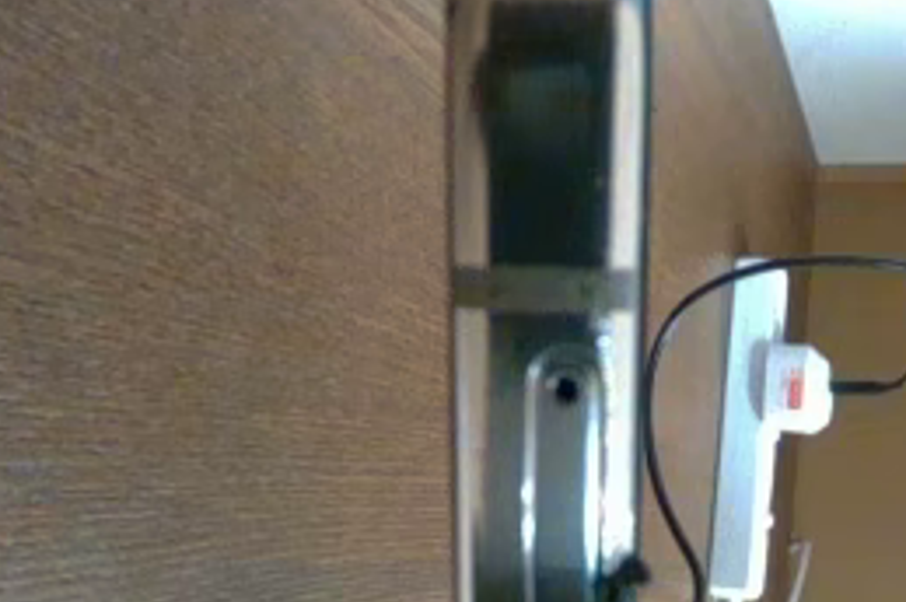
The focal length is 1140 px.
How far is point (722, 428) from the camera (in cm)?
67.5
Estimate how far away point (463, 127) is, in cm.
6.6
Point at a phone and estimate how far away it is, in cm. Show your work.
Pixel: (547, 71)
Opposite edges: (456, 400), (638, 400)
Size in the image = 638 - 456 = 182 px
True size ≈ 1.1 cm
Distance = focal length · true size / size in the image = 1140 · 1.1 / 182 = 6.9 cm
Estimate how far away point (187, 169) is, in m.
0.195
